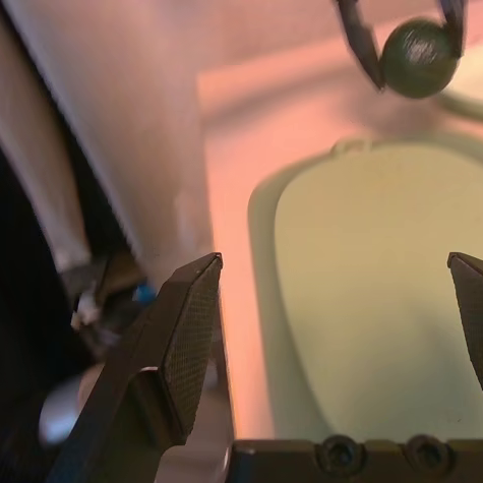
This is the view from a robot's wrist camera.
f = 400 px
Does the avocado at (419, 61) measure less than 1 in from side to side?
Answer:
No
